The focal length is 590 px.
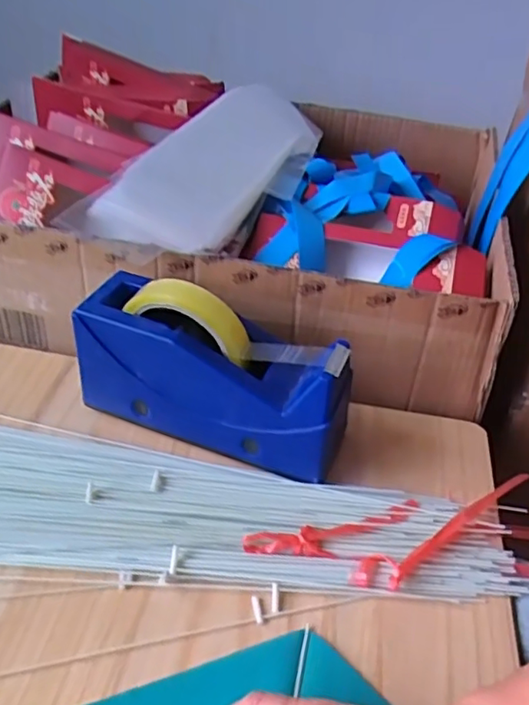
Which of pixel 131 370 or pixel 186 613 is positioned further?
pixel 131 370

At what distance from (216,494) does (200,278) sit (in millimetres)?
178

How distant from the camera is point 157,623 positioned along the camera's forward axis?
1.158 ft

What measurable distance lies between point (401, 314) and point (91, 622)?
0.304m

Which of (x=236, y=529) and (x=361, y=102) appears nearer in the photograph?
(x=236, y=529)

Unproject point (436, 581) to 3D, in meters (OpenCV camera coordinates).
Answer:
(0.109, 0.146, 0.376)

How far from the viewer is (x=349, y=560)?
0.383 m

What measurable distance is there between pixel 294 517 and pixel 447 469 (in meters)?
0.135

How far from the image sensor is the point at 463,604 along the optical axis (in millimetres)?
371

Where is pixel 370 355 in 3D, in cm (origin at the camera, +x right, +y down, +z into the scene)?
(8.7, 0.3, 48.7)

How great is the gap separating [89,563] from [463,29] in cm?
65.1

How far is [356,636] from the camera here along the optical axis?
1.160 ft

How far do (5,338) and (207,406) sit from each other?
0.878ft

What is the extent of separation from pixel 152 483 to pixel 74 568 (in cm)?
7.5

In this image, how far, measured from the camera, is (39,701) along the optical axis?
0.317m

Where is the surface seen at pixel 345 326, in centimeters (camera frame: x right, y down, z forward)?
(6.5, -2.1, 47.7)

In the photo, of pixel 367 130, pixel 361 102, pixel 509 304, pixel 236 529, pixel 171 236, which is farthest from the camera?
pixel 361 102

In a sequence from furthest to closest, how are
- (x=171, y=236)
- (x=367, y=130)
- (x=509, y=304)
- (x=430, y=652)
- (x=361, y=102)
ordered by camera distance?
(x=361, y=102) > (x=367, y=130) > (x=171, y=236) > (x=509, y=304) > (x=430, y=652)

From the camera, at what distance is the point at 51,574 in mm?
370

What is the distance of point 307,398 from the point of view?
39.0 cm

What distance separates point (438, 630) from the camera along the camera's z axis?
0.358 metres

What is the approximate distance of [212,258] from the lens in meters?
0.477

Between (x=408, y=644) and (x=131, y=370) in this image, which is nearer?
(x=408, y=644)
